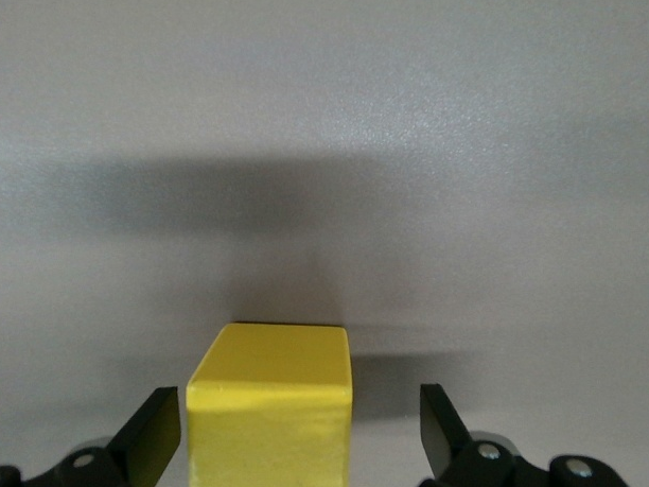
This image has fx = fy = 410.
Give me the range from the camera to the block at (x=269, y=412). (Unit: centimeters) 12.1 cm
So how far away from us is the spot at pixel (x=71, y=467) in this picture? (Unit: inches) 4.0 in
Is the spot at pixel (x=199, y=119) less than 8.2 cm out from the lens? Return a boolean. false
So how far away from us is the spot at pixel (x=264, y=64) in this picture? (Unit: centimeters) 14.2 cm
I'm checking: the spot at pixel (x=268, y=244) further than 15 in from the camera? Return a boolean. false
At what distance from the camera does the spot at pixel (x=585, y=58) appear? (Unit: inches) 5.6 in
